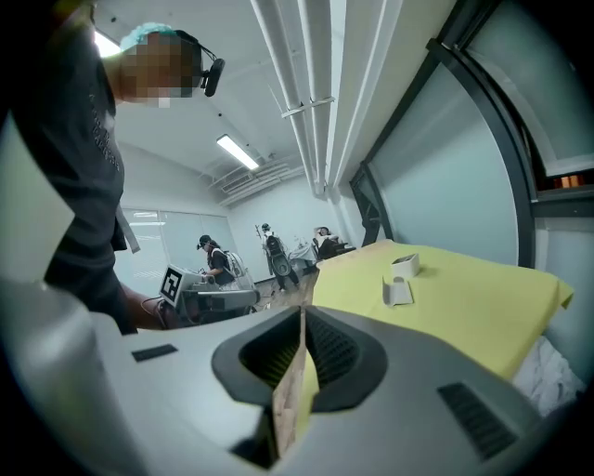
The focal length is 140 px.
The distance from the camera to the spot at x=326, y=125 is 112.7 centimetres.
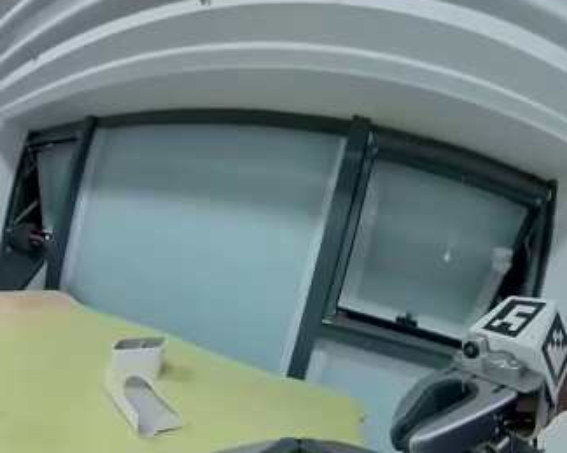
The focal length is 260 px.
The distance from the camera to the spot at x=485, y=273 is 109.5 centimetres.
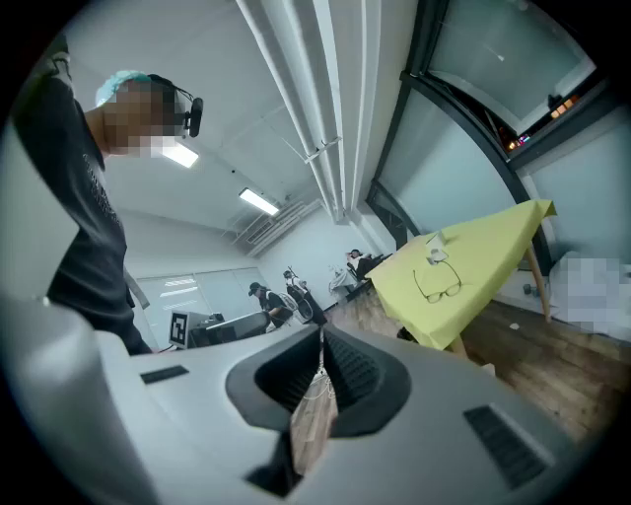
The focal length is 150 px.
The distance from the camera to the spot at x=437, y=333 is 31.8 centimetres.
